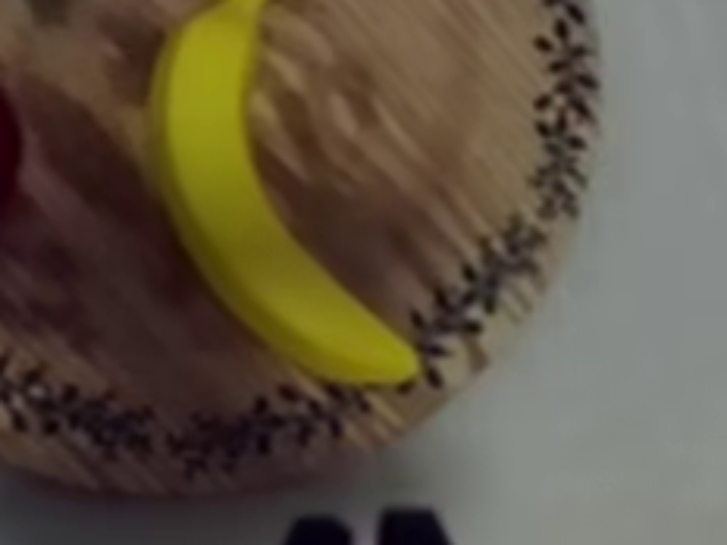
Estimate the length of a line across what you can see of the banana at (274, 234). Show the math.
Physical span ~ 12.5 cm
Edge pixels: (200, 11), (322, 377)
Span in pixels = sqrt((322 - 200)**2 + (377 - 11)**2) = 386 px
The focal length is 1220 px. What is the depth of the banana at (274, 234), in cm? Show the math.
Depth = focal length * physical span / span in pixels = 1220 * 12.5 / 386 = 39.5 cm
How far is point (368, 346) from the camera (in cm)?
38.2
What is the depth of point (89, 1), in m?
0.400
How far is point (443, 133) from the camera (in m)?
0.427
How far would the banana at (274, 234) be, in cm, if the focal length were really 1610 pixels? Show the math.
Depth = focal length * physical span / span in pixels = 1610 * 12.5 / 386 = 52.1 cm
